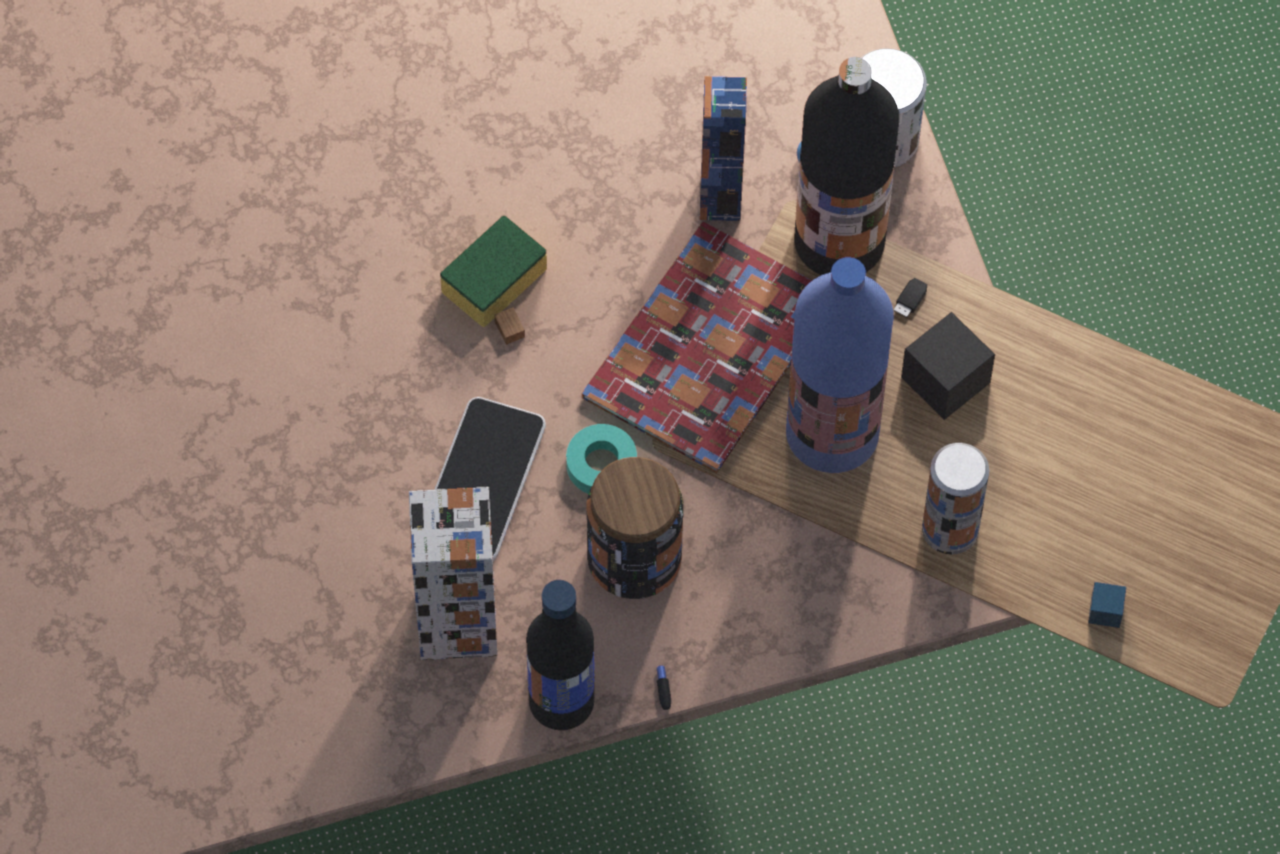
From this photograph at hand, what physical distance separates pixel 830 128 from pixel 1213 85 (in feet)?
4.83

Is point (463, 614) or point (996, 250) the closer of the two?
point (463, 614)

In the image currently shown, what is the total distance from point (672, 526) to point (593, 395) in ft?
0.73

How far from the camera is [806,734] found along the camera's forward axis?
197.69 inches

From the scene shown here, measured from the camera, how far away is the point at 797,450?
4.16 m

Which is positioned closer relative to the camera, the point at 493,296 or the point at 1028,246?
the point at 493,296

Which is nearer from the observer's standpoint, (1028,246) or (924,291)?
(924,291)

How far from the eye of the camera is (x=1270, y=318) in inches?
207.19

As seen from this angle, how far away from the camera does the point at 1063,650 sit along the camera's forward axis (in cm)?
506.9

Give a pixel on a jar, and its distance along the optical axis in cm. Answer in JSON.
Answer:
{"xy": [634, 528], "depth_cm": 399.1}

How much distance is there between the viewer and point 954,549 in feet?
13.49

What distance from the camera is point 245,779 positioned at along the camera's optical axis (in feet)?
13.20

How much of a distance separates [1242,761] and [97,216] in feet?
4.97

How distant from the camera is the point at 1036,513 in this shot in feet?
13.60

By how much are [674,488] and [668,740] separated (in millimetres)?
1051

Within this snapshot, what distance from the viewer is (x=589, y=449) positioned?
4165 mm

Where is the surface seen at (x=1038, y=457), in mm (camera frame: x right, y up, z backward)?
(373, -29, -4171)

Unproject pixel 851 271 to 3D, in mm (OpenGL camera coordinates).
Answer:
(185, 136, -3905)

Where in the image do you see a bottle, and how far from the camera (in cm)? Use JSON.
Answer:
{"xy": [846, 169], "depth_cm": 406.7}
